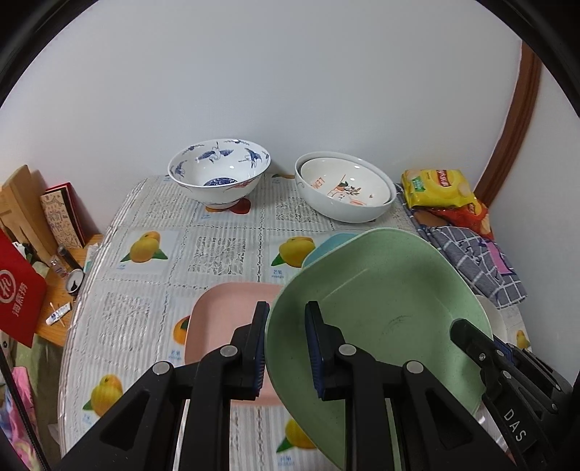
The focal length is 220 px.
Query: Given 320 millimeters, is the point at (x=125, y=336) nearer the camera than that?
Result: Yes
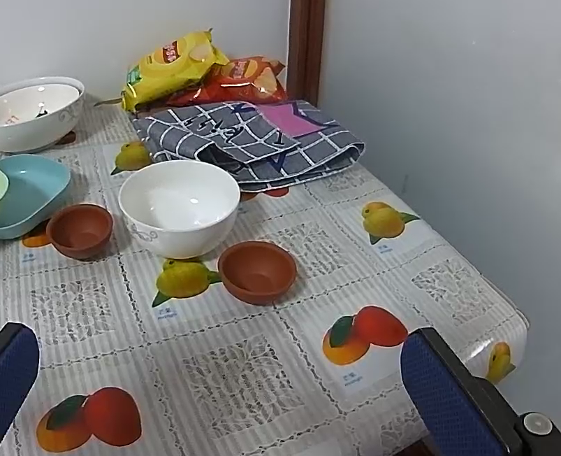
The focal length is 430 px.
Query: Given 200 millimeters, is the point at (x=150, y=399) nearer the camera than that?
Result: No
